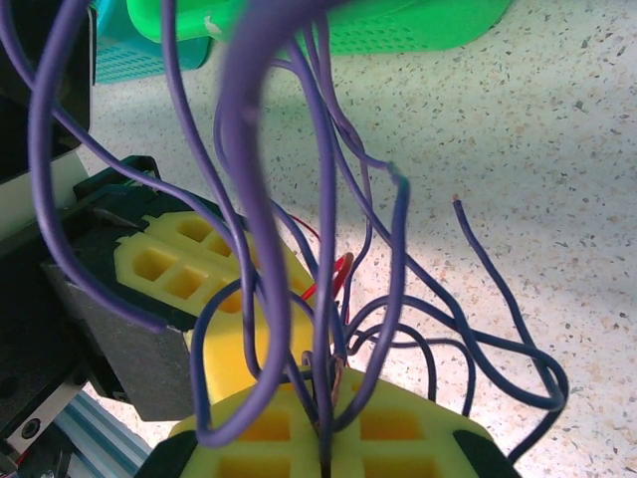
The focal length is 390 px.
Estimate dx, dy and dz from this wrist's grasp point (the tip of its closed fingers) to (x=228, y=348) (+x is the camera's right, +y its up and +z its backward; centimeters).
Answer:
(-2.4, 0.9, -0.3)

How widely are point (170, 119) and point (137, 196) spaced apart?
28.5 centimetres

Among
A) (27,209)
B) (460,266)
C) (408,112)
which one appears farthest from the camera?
(408,112)

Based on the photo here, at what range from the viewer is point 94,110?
480 millimetres

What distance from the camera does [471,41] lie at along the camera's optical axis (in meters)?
0.22

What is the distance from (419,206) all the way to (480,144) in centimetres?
4.6

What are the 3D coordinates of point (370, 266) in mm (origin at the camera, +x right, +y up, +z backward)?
(31, -14, -236)

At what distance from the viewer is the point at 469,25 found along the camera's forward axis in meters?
0.20

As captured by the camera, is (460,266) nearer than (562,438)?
No

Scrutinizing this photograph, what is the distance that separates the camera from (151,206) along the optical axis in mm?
128

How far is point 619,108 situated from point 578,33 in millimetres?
45

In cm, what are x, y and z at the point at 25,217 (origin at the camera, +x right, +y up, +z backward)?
(-8.8, 0.8, -11.6)

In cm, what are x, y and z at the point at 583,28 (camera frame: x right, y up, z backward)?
(13.0, 10.6, -19.0)

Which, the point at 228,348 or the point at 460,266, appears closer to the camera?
the point at 228,348

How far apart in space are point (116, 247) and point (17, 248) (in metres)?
0.02

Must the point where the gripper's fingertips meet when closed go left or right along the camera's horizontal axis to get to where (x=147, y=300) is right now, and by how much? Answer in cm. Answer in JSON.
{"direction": "left", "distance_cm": 4.5}

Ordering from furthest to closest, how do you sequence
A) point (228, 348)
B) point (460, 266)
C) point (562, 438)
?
point (460, 266) → point (562, 438) → point (228, 348)

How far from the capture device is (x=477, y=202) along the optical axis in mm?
206

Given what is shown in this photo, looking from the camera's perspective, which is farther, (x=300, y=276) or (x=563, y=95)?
(x=563, y=95)

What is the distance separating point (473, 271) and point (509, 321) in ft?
0.10

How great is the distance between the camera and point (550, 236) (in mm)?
185

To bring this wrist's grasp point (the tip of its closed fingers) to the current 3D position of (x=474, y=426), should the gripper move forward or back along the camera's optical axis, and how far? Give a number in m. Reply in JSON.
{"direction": "back", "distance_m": 0.029}

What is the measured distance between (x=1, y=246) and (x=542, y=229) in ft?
0.69

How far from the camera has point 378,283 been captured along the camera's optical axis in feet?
0.76

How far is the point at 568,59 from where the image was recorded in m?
0.19

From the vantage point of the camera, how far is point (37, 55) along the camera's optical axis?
3.79 inches

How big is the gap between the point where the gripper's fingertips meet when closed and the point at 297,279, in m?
0.04
